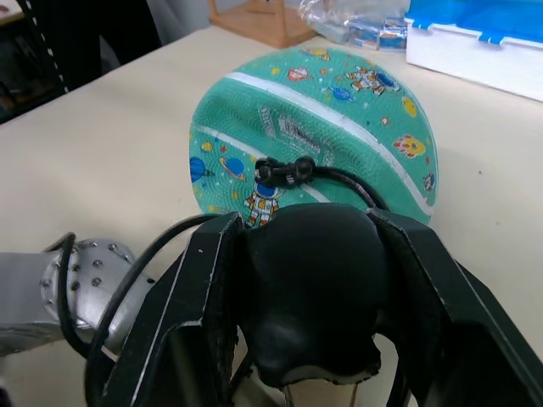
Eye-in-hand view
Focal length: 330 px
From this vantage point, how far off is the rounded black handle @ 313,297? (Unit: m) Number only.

0.068

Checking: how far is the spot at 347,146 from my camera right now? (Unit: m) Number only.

0.172

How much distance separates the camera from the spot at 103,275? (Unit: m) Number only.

0.200

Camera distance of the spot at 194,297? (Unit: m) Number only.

0.062

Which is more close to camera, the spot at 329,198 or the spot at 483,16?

spot at 329,198

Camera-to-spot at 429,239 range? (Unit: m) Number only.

0.072

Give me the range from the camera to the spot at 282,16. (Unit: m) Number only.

0.586

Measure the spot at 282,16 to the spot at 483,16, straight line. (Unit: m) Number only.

0.321

